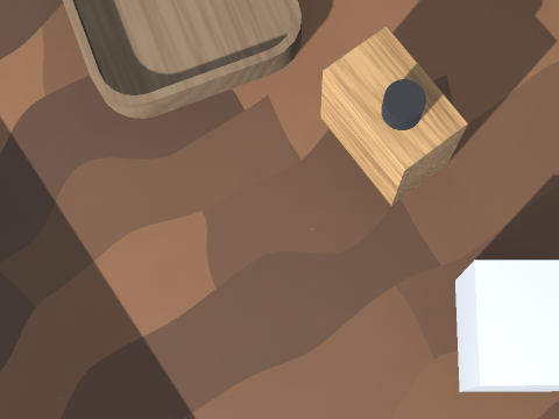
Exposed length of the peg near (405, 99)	16 millimetres
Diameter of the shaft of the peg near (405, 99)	19 millimetres
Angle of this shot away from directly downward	14 degrees
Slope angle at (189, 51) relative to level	0 degrees
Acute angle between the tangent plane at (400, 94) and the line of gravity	90 degrees
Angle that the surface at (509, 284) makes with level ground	0 degrees
